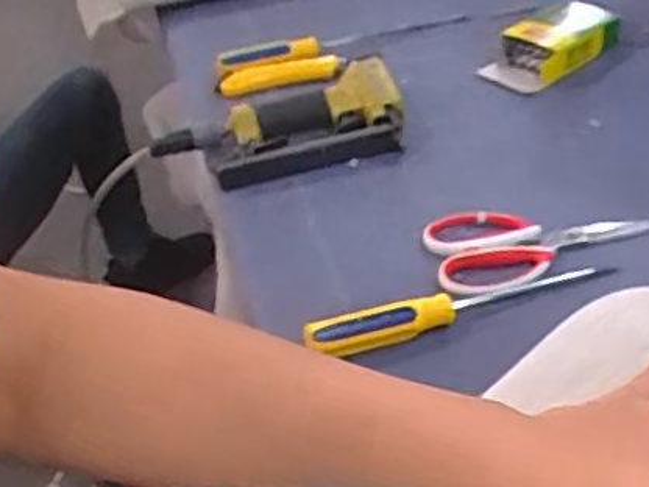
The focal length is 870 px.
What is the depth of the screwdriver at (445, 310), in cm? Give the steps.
Opposite edges: (305, 345), (601, 272)
Actual span across the view ≈ 22.6 cm
Span in pixels = √((601 - 305)² + (345 - 272)²) = 305 px
Depth = focal length × actual span / span in pixels = 870 × 22.6 / 305 = 64.5 cm
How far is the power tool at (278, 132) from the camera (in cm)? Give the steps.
Opposite edges: (152, 154), (400, 92)
Actual span across the view ≈ 25.1 cm
Span in pixels = √((400 - 152)² + (154 - 92)²) = 256 px
Depth = focal length × actual span / span in pixels = 870 × 25.1 / 256 = 85.3 cm
